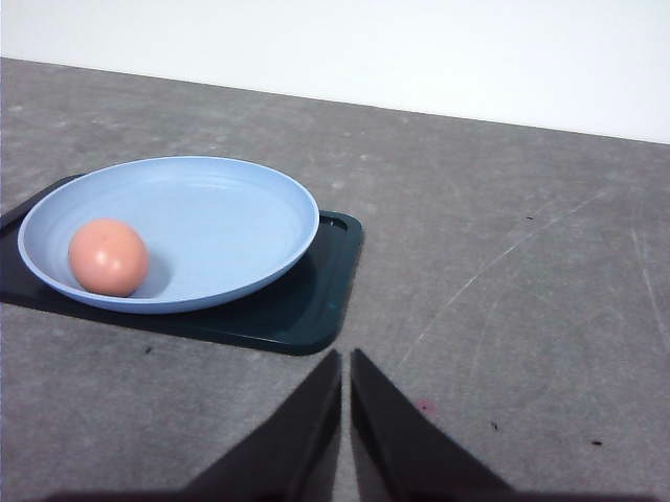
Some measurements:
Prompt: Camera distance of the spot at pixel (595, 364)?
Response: 11.6in

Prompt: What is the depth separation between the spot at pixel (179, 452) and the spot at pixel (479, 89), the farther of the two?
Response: 17.6in

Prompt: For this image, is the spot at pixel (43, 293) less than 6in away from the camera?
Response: no

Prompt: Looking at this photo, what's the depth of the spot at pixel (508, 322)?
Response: 12.7in

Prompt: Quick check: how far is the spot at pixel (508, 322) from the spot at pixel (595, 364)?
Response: 2.2in

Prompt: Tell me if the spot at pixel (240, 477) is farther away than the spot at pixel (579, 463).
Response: no

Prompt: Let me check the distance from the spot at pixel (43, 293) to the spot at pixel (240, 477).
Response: 11.3in

